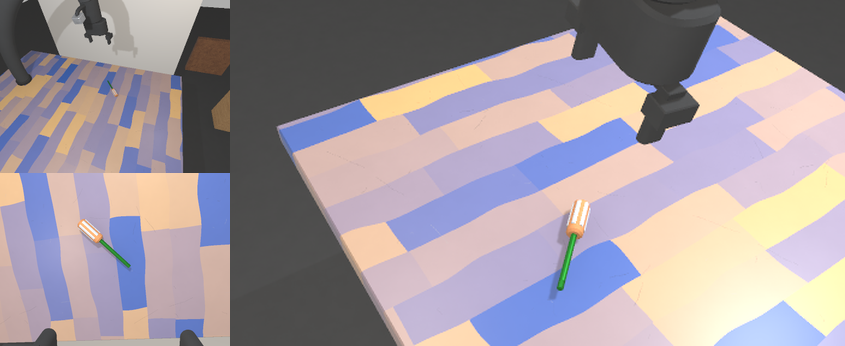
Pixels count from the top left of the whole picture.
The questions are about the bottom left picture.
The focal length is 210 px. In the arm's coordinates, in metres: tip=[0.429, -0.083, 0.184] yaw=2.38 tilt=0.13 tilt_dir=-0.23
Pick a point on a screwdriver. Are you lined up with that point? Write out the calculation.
Screwdriver: at (98, 238)
Going straight down, the gripper lands at: (134, 257)
Gap right in the picture ~ -0.069 m
Gap up in the picture ~ 0.041 m
Picture right, in the arm's axes = (cos(yaw), sin(yaw)) = (cos(2.38), sin(2.38)) = (-0.724, 0.690)
Picture up, in the arm's axes = (-sin(yaw), cos(yaw)) = (-0.690, -0.724)
Move = gap right * picture right + gap up * picture up = -0.069 * (-0.724, 0.690) + 0.041 * (-0.690, -0.724) = (0.022, -0.077) m
Goal = tip + move = (0.429, -0.083) + (0.022, -0.077) = (0.451, -0.160) m
Length of the move = sqrt(0.022**2 + (-0.077)**2) = 0.080 m
Lined up (within 0.02 m)? 0.080 >= 0.02, so no
